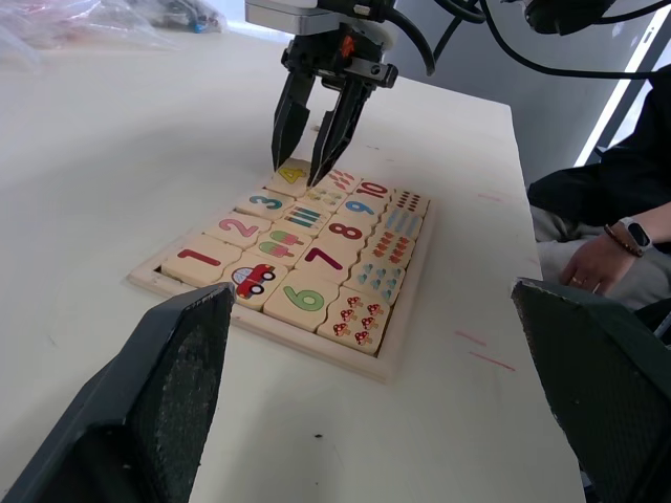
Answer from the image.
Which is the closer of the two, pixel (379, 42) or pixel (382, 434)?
pixel (382, 434)

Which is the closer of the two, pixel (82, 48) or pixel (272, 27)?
pixel (272, 27)

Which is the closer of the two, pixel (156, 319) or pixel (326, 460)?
pixel (156, 319)

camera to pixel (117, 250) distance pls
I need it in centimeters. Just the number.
20.4

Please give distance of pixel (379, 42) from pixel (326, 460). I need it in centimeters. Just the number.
23.7

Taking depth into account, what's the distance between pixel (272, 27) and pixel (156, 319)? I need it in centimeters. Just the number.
18.9

